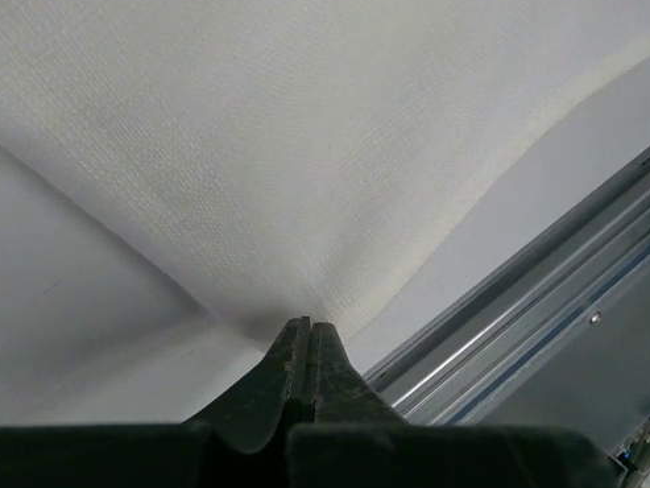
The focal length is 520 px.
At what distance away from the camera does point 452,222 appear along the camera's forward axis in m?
0.20

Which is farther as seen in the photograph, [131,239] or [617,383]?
[617,383]

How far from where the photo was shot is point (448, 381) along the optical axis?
268mm

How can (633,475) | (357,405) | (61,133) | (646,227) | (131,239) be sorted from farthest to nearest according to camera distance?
1. (633,475)
2. (646,227)
3. (131,239)
4. (61,133)
5. (357,405)

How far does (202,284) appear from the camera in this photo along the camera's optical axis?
14.4 cm

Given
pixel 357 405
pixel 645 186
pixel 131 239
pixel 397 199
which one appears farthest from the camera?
pixel 645 186

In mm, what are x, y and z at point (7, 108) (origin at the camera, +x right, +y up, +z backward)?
(-60, 25, -98)

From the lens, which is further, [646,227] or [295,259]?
[646,227]

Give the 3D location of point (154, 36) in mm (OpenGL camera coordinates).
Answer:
(-34, 41, -105)

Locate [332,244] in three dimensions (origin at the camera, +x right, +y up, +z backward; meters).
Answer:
(0.003, 0.000, -0.165)

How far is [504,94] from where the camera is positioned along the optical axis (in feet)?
0.58

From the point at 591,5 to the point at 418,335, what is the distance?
145 mm

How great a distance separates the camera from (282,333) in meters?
0.13

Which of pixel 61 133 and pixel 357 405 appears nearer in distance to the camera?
pixel 357 405

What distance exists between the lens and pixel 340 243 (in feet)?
0.55

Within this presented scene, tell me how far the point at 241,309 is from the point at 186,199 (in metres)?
0.04

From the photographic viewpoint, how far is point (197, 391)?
0.17 meters

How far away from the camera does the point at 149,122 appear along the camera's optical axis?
0.372ft

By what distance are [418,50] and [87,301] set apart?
0.11 m

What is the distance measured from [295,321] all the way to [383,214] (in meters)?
0.05

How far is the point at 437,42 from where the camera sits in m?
0.15

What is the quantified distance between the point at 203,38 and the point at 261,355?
10.4 cm

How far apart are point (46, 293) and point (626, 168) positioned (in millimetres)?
273
